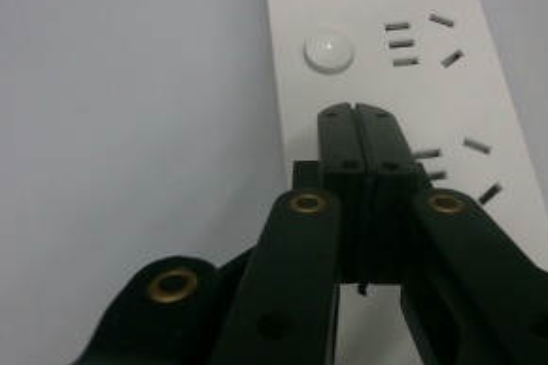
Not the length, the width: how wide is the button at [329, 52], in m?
0.015m.
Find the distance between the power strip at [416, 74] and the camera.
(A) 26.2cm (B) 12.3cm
B
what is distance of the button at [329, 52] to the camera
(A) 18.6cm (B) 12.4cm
B
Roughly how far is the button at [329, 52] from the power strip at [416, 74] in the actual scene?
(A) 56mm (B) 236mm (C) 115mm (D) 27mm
D
